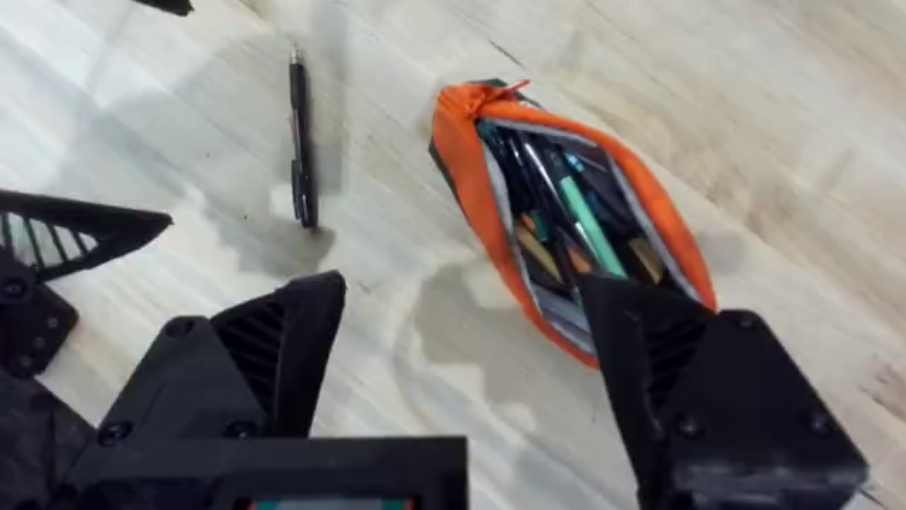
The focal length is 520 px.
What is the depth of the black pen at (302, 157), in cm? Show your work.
Real span ≈ 14.3 cm
Edge pixels: (295, 46), (307, 226)
Apparent span = √((307 − 295)² + (226 − 46)²) = 180 px
Distance = focal length × real span / apparent span = 520 × 14.3 / 180 = 41.3 cm
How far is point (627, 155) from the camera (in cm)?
28.7
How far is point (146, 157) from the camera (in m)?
0.424
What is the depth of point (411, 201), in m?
0.402
